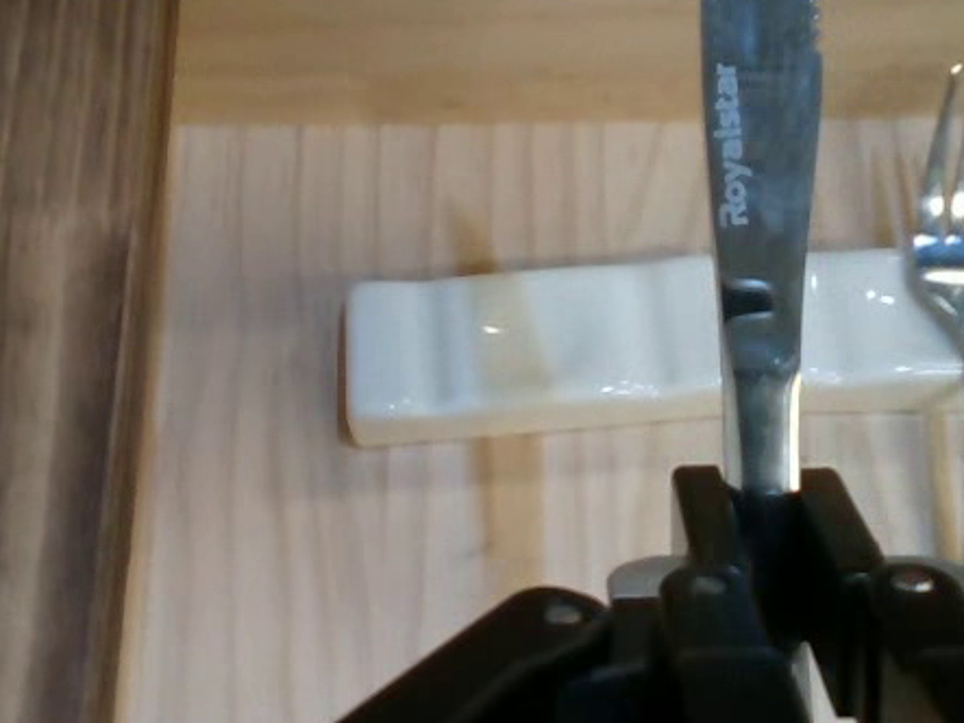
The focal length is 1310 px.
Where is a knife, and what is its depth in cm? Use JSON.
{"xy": [762, 64], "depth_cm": 16.8}
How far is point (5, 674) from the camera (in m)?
0.23
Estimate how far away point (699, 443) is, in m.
0.36
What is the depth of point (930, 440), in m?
0.36
